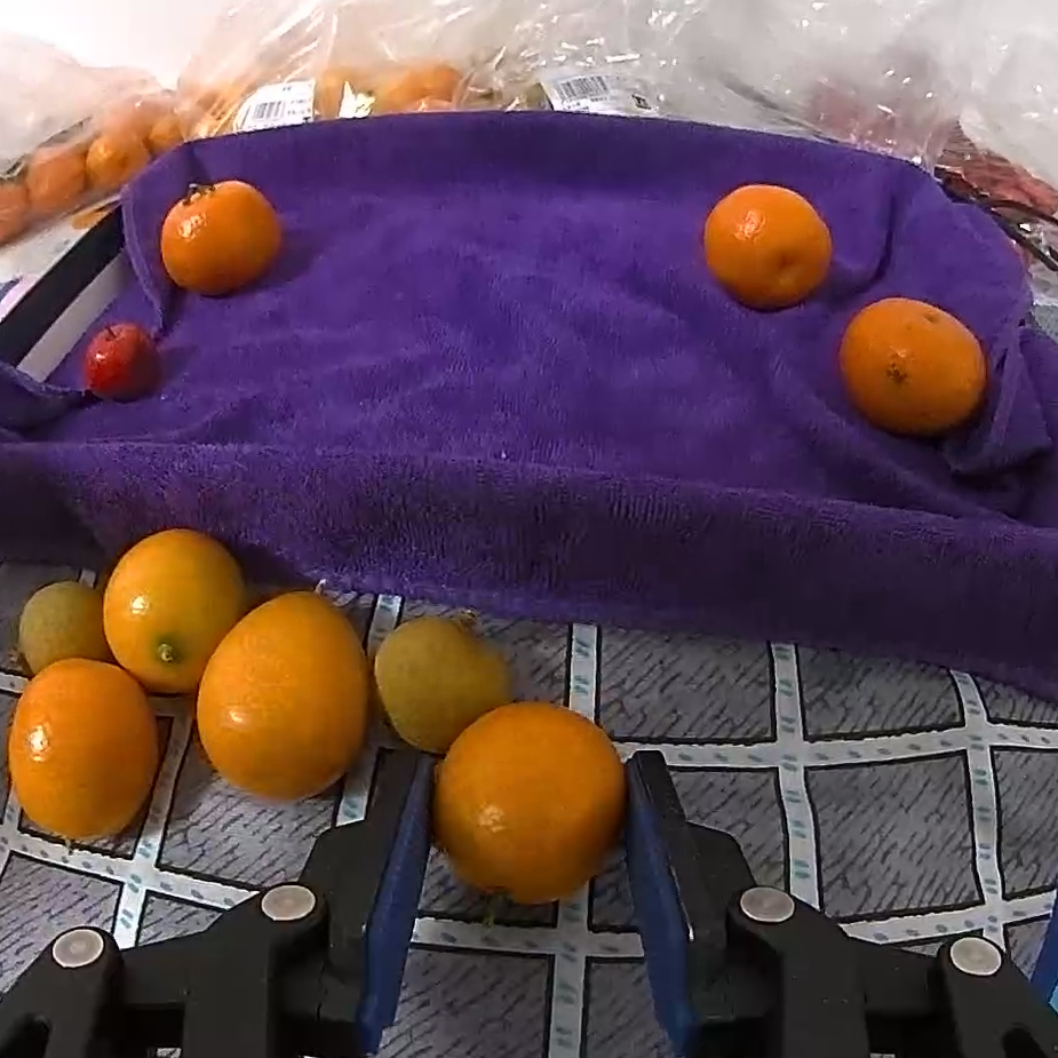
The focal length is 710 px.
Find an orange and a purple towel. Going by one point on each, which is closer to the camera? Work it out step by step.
Orange: at (529, 802), depth ≈ 9.8 cm
Purple towel: at (491, 383), depth ≈ 18.2 cm
Depths: 9.8 < 18.2
Closer to the camera: orange
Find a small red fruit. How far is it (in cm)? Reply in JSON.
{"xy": [122, 358], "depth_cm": 17.9}
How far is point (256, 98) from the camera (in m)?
0.29
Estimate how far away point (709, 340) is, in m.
0.19
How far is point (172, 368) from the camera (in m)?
0.20
